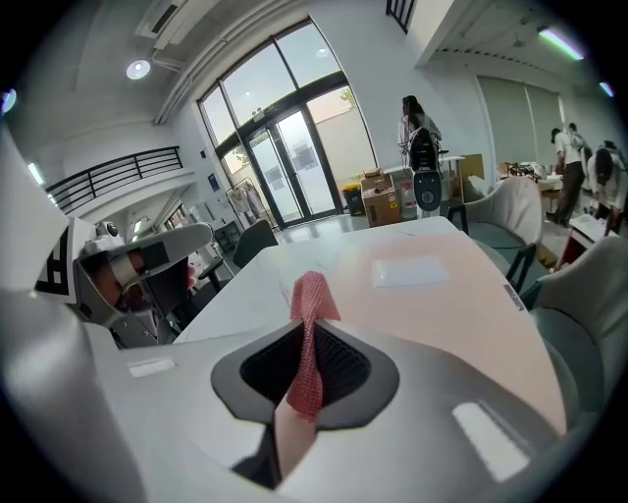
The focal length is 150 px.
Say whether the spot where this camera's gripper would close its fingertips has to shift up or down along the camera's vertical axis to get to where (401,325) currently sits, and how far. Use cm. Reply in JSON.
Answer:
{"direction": "down", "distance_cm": 5.2}

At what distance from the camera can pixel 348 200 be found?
102.55 inches

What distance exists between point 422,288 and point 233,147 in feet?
13.70

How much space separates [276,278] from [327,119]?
120.14 inches

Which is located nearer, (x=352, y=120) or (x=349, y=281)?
(x=349, y=281)

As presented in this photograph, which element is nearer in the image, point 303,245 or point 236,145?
point 303,245

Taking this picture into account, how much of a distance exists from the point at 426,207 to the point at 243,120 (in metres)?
3.82

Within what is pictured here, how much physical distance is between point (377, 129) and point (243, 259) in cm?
265.7

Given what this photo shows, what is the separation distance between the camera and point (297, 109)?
221.1 centimetres

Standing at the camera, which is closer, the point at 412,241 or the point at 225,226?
the point at 412,241

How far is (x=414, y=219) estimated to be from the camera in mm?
1837

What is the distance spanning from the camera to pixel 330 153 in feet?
8.38

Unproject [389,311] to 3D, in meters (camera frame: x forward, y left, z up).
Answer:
(0.195, -0.114, -0.096)

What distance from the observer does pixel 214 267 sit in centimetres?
93.4

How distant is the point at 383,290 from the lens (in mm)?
233

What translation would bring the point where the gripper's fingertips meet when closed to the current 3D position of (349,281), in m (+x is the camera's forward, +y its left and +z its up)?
(0.178, -0.083, -0.015)

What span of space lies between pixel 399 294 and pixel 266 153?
11.645ft

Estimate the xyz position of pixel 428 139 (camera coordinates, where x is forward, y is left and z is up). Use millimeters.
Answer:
(1006, -1104, 1010)

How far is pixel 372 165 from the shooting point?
2426 mm

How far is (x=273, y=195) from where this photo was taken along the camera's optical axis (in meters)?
3.35

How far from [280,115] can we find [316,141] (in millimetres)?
932

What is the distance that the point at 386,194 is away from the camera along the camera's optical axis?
1.78m

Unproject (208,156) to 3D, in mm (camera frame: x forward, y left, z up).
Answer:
(2936, 2557, 2246)

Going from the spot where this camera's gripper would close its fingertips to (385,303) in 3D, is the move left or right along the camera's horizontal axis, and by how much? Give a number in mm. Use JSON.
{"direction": "right", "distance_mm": 122}

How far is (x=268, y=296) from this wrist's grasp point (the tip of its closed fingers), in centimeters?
25.8

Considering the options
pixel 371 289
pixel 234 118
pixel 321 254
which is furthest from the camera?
pixel 234 118

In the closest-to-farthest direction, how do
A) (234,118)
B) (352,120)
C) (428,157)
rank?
(428,157), (352,120), (234,118)
